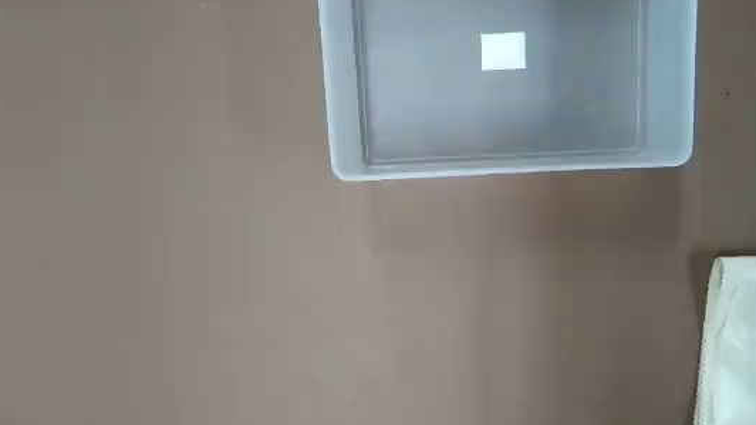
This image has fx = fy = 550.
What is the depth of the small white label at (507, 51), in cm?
56.3
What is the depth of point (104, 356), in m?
0.631
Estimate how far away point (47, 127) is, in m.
0.587
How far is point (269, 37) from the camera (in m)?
0.568
